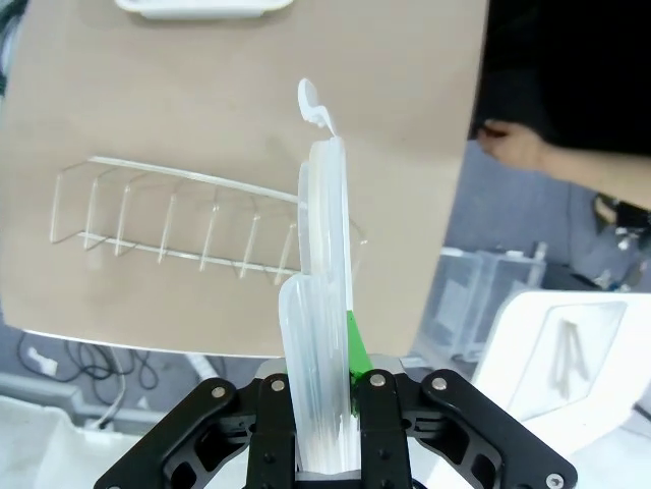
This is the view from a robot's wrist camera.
**Distance of point [634, 183] relative to the rack at [182, 230] (centimetres)? Use a full sentence.**
The distance of the rack at [182, 230] from point [634, 183] is about 61.3 cm.

**What depth does the camera see point [165, 101] at (centimetres)? Tell me briefly.**
Point [165, 101] sits 35.4 cm from the camera.

**So how far is point [458, 161] from point [326, 58] (centimetres)? Use a full sentence.**
The segment joining point [458, 161] and point [326, 58] has a length of 22.2 cm.

**is the rack at [182, 230] behind point [458, 161] depth-wise
Write 1 for yes and 0 for no.**
0

**What's the depth to point [465, 72] (centimetres)? Tell me briefly.**
The distance from the camera to point [465, 72] is 43.3 cm.

**How far away does point [326, 58] sit from the point where this was shot (centimetres)? Use a full sentence.**
The distance from the camera to point [326, 58] comes out to 38.5 cm.

**Find out if point [634, 183] is farther than 30 cm from the camera
Write 1 for yes and 0 for no.**
1

**What depth does the camera see point [469, 178] at (centimetres)? Tell me briefly.**
Along the camera's viewing axis, point [469, 178] is 155.9 cm out.

